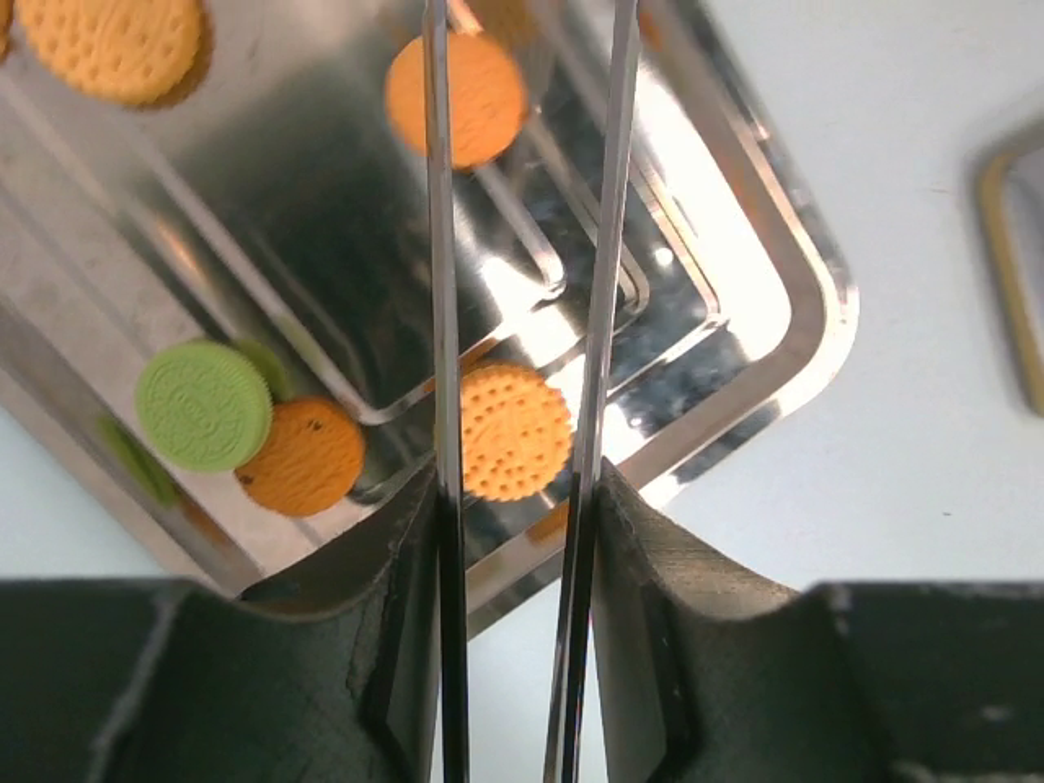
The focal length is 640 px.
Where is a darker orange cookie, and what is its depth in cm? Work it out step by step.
Location: (305, 468)
Edge pixels: (274, 511), (337, 406)
Size in the image = sqrt((337 - 274)^2 + (511 - 406)^2) = 122 px
Physical size ≈ 4.4 cm
Depth = focal length * physical size / size in the image = 640 * 4.4 / 122 = 23.1 cm
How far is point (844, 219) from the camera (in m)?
0.236
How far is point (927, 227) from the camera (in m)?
0.240
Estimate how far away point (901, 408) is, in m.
0.256
